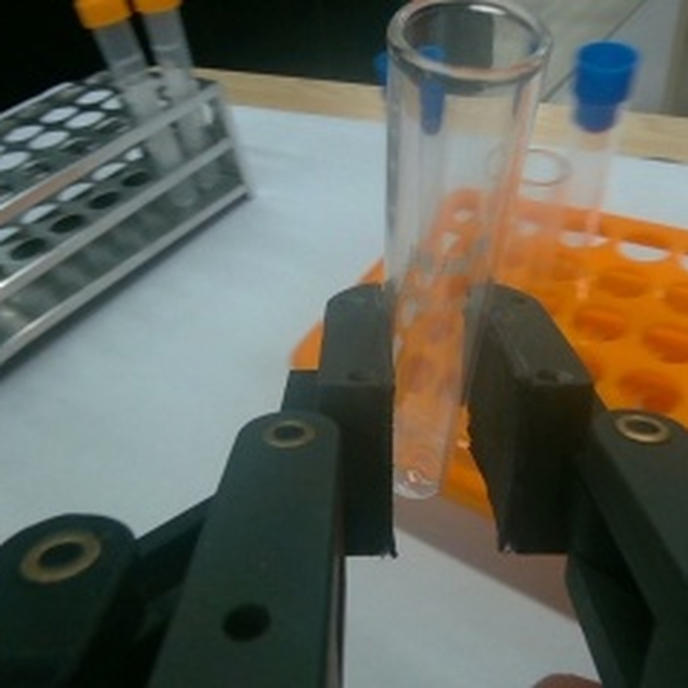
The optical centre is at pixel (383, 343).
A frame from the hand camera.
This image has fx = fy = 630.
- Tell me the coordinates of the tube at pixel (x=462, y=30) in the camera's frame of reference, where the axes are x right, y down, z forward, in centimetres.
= (0.9, -3.4, 6.8)
